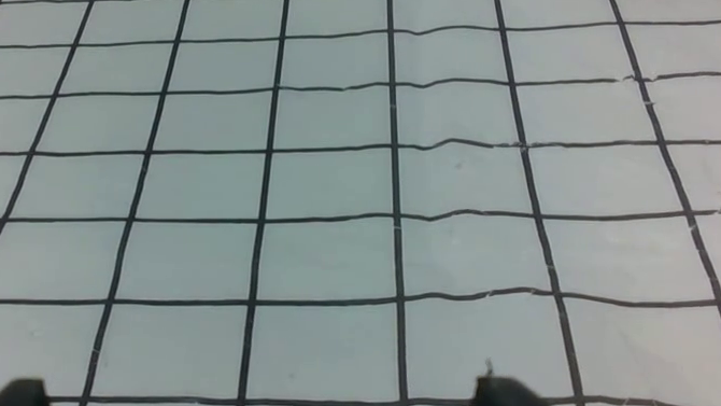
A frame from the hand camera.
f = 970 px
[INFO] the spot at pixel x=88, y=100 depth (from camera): 39.8cm
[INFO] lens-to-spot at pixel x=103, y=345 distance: 30.0cm
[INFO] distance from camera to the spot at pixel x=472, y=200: 35.0cm
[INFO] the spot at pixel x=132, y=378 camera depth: 29.1cm
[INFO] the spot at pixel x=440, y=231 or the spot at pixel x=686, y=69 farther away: The spot at pixel x=686, y=69
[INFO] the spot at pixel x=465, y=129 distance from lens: 38.1cm
